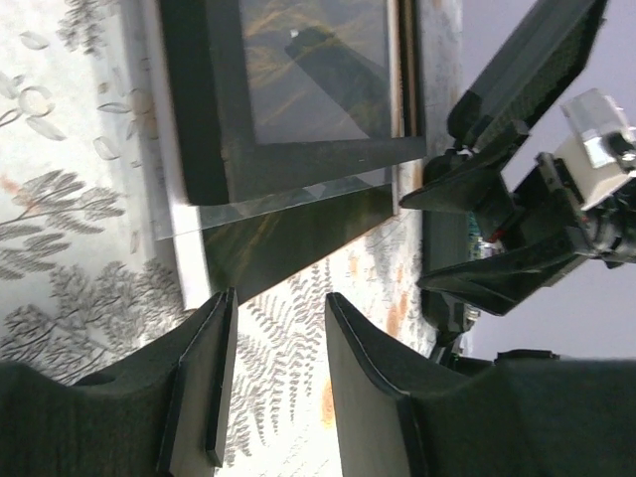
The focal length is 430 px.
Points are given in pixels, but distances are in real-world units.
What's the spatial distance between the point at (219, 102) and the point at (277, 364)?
0.146 meters
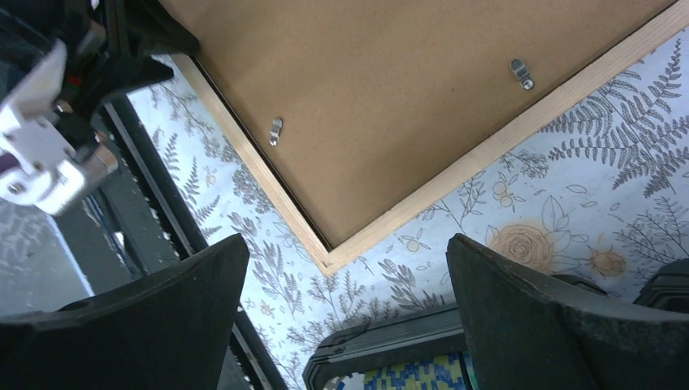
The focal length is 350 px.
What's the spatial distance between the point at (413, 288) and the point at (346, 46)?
0.196 meters
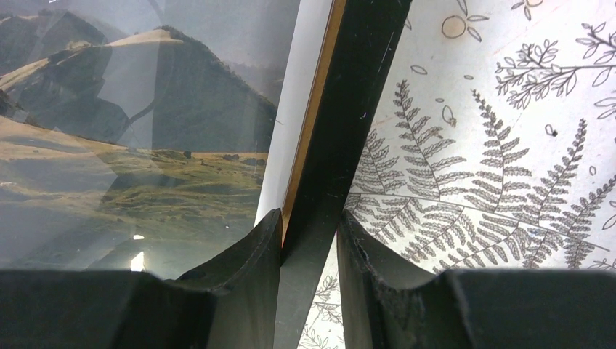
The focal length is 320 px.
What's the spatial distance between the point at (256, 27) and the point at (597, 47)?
0.127 meters
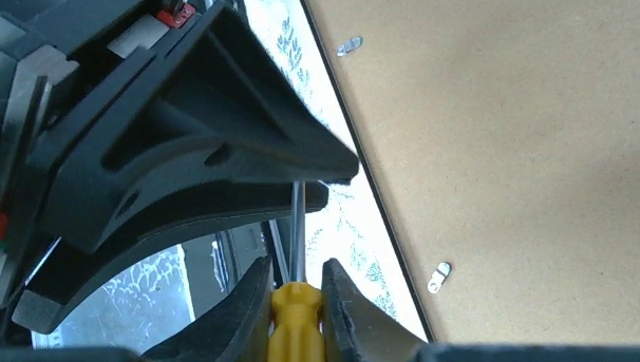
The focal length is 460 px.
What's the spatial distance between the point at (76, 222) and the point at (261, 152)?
0.062 meters
